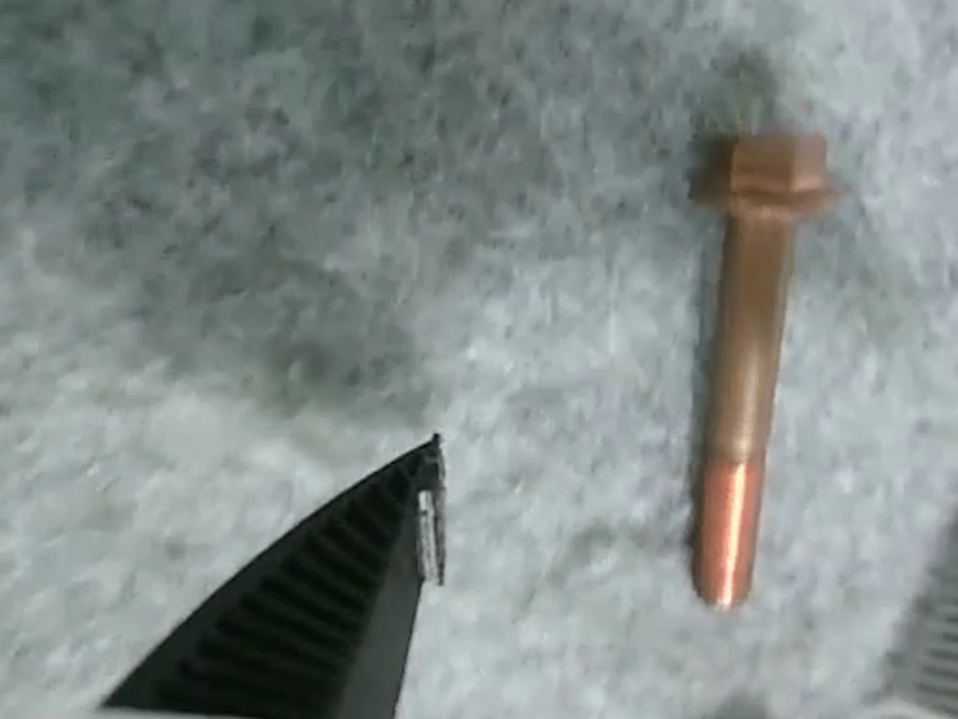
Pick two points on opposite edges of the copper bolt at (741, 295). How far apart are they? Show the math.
Real size ≈ 6.2 cm
Opposite edges: (693, 512), (779, 128)
Apparent size = sqrt((779 - 693)^2 + (512 - 128)^2) = 394 px
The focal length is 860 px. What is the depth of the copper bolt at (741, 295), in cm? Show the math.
Distance = focal length * real size / apparent size = 860 * 6.2 / 394 = 13.5 cm
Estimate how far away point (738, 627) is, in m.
0.149
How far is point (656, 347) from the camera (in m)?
0.135
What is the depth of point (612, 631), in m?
0.144
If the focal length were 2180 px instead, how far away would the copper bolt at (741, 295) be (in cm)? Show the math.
Distance = focal length * real size / apparent size = 2180 * 6.2 / 394 = 34.3 cm
